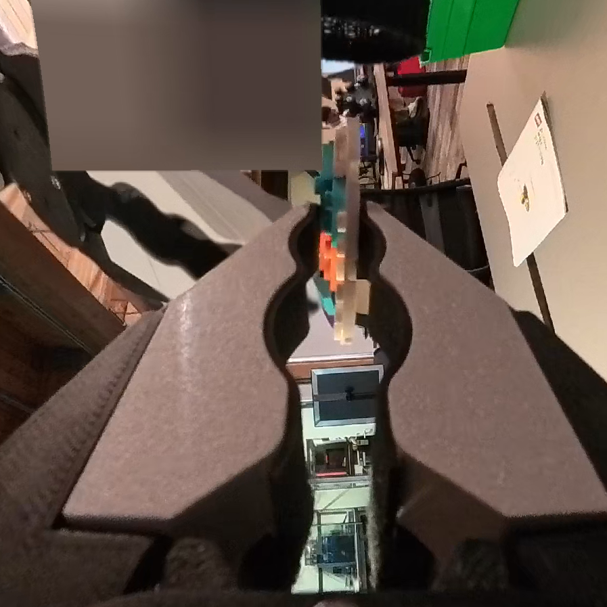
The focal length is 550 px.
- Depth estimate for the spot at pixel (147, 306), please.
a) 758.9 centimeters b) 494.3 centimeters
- b
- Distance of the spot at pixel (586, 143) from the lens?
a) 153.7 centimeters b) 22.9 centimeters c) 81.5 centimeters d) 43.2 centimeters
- d
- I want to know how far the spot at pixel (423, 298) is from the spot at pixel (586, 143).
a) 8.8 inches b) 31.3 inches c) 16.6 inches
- c
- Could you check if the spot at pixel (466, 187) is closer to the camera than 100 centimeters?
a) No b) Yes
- a
